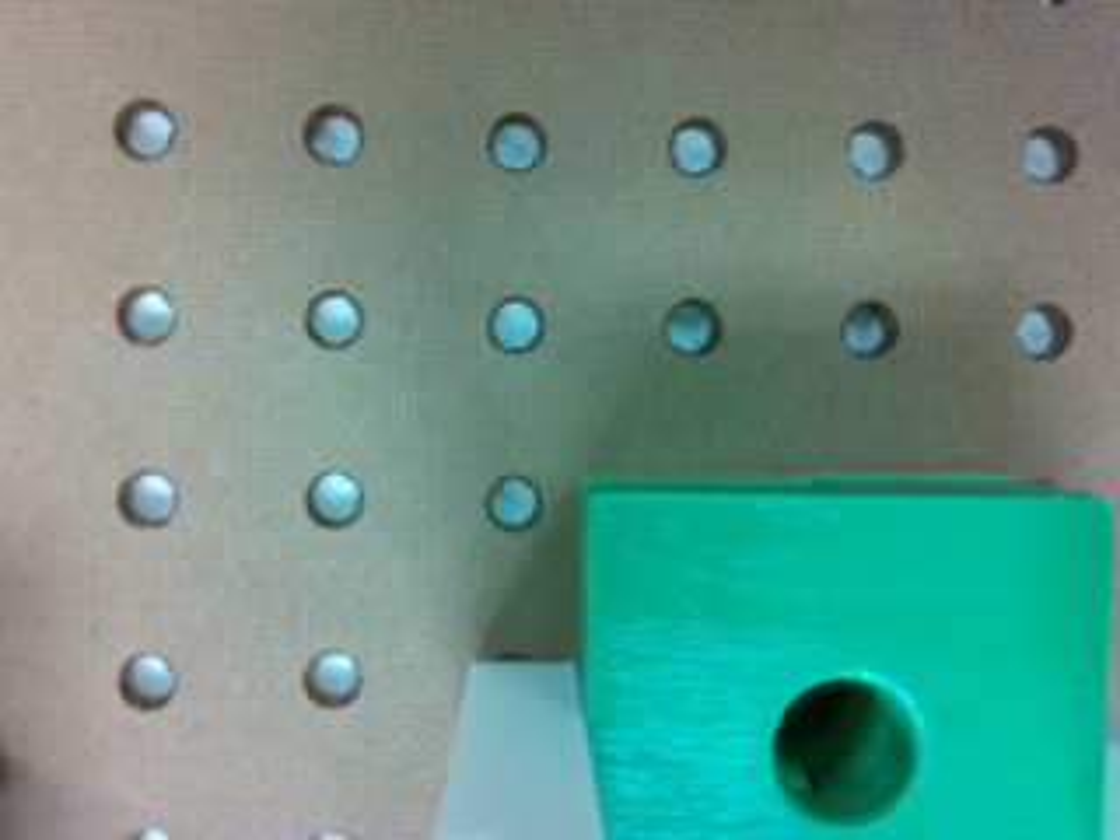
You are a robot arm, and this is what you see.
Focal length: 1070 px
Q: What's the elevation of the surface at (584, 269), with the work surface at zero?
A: 0.0 centimetres
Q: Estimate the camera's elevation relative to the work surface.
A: 15.2 centimetres
